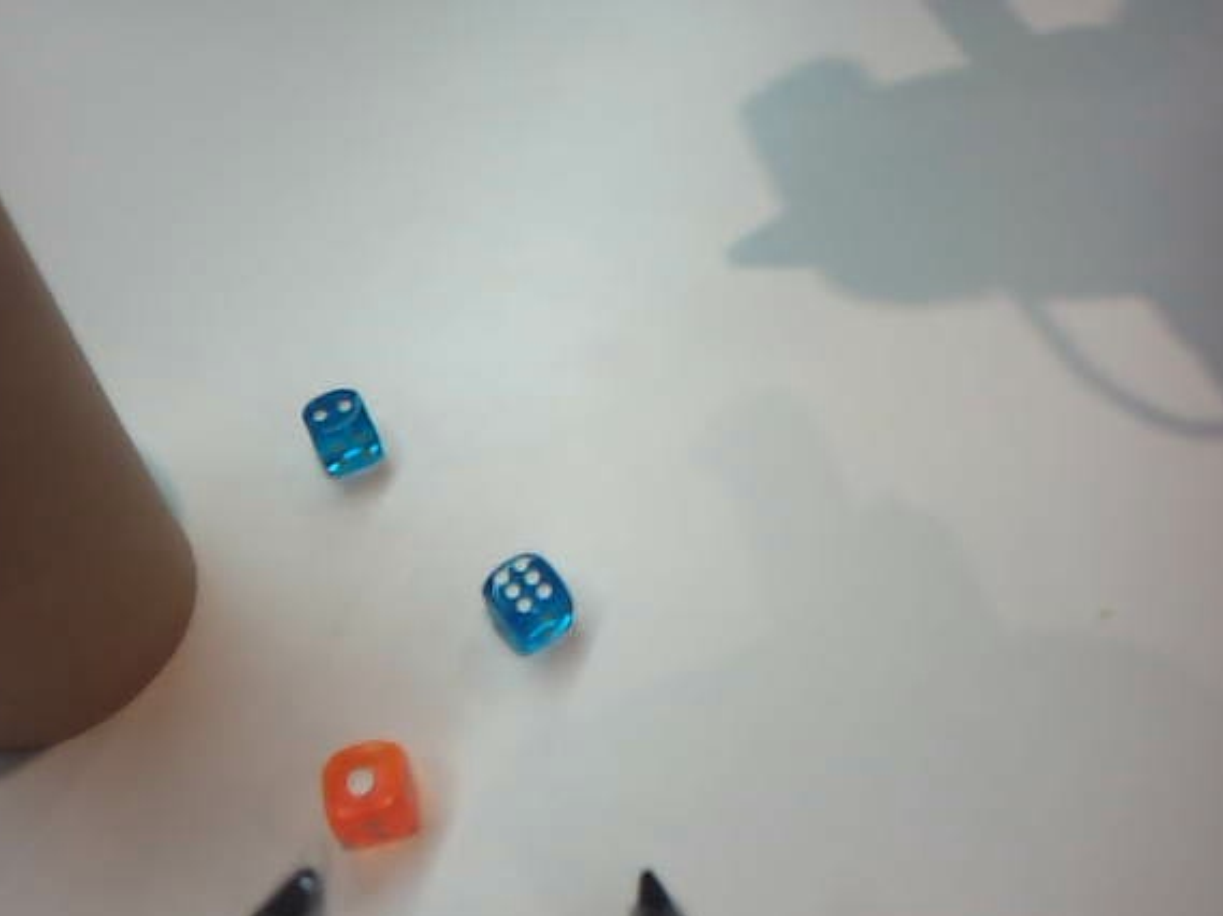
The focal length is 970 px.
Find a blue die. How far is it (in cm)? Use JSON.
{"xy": [529, 600], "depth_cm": 15.6}
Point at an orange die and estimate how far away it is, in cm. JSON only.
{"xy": [366, 779], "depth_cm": 14.2}
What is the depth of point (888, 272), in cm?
20.5
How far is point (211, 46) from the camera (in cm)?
28.0
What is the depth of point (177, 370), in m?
0.209
